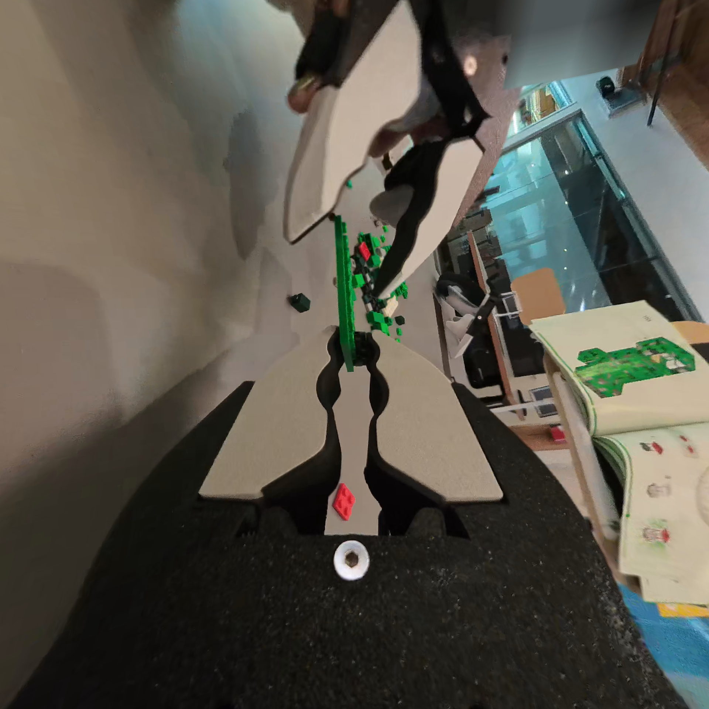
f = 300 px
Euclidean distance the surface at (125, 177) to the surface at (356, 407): 18.9 centimeters.
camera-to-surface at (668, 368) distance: 39.6 centimeters.
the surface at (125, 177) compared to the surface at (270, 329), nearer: The surface at (125, 177).
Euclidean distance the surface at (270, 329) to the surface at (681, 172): 539.1 centimeters.
